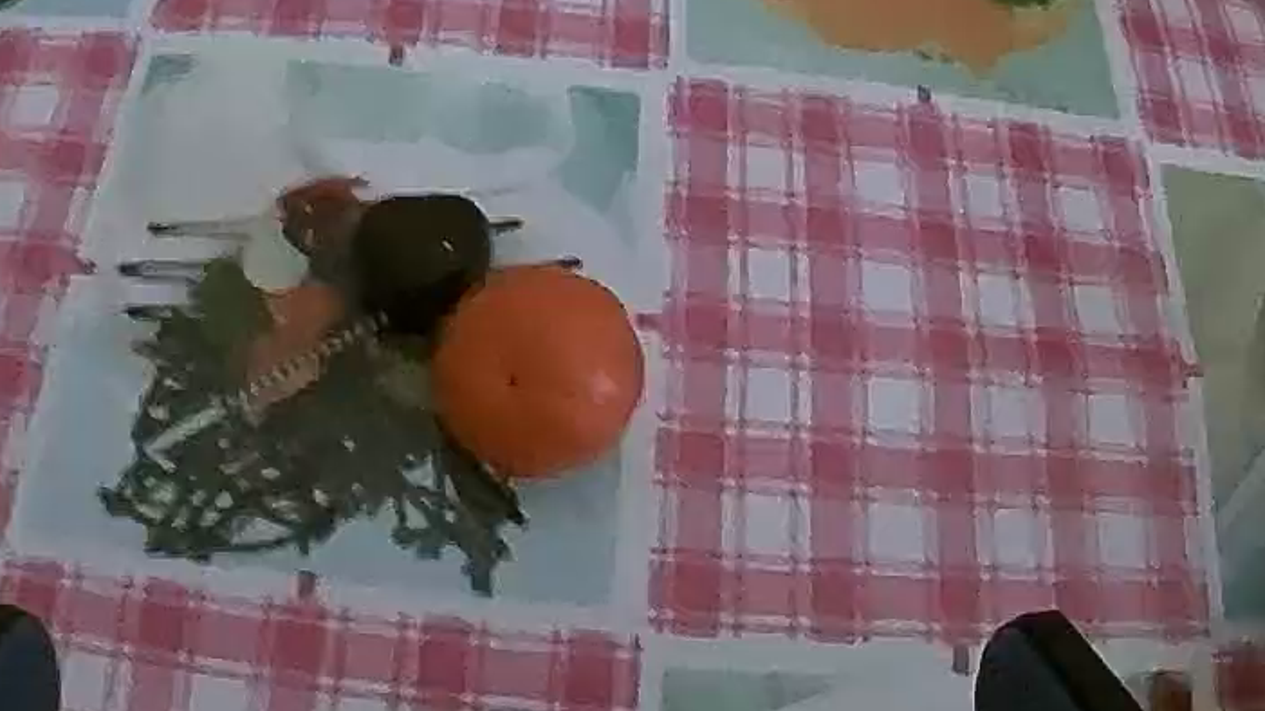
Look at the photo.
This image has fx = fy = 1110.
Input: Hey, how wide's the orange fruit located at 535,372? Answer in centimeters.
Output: I'd say 3.6 centimeters.
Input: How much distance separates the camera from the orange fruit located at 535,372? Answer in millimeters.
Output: 185 millimeters.
